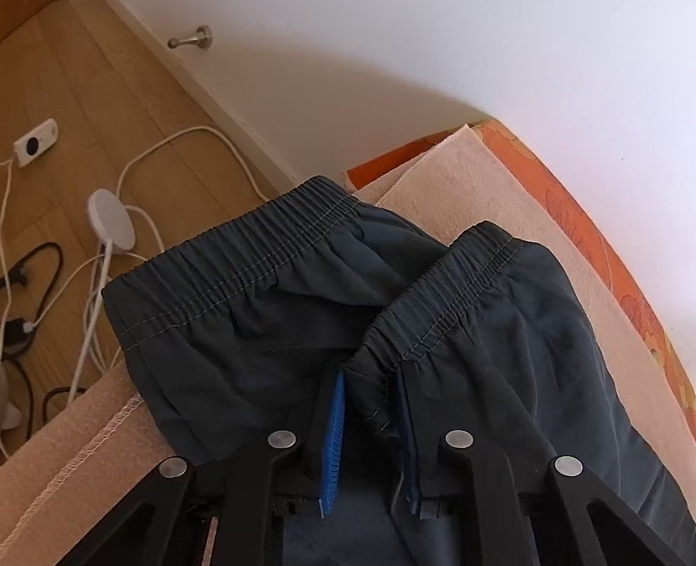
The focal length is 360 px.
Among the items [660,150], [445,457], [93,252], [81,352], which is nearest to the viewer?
[445,457]

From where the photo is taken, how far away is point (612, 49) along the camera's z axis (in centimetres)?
20.1

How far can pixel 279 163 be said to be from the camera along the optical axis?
0.56 meters

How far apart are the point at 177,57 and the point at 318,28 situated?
387 millimetres

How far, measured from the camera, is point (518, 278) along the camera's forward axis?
155mm

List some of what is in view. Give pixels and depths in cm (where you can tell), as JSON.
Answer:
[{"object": "power strip", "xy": [35, 143]}, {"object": "peach towel", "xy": [540, 218], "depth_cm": 24.5}]

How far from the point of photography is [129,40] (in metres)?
0.58

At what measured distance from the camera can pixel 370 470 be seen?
110mm

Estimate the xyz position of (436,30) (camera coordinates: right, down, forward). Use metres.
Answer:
(0.088, -0.264, 0.298)

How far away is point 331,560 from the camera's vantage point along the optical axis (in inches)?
3.76

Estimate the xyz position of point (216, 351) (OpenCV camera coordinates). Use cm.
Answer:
(-4.3, 2.2, 10.9)

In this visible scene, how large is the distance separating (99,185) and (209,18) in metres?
0.34

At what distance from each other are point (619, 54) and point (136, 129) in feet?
2.30

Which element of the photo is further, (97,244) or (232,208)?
(232,208)

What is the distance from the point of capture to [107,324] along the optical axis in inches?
15.43

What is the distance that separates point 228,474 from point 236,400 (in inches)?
1.46

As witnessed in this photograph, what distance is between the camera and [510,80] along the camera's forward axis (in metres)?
0.29
